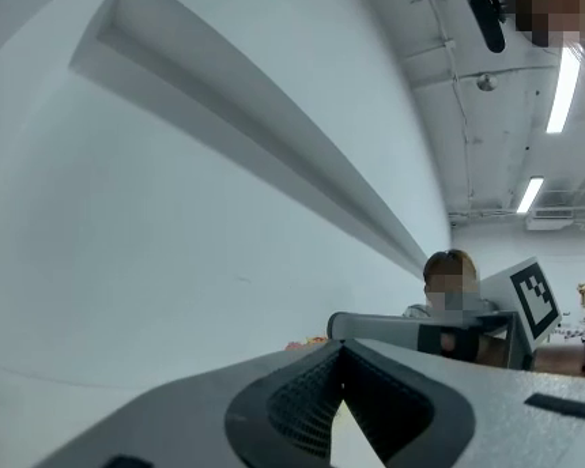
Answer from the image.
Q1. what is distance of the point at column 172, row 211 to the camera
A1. about 44.4 centimeters

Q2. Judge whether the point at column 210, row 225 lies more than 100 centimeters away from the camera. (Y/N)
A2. N

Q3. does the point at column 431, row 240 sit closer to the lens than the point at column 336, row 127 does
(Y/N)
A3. N

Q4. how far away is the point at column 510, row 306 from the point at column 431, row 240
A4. about 208.2 centimeters

